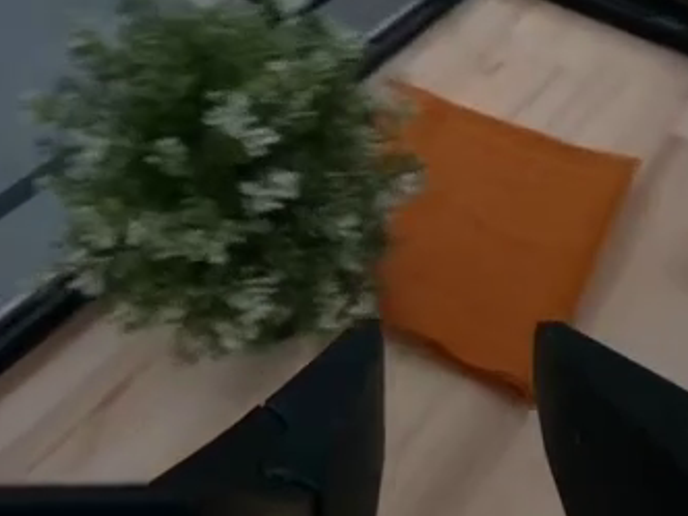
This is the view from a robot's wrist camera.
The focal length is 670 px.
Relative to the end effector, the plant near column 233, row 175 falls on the left.
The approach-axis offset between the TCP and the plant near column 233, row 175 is 18.0 cm.
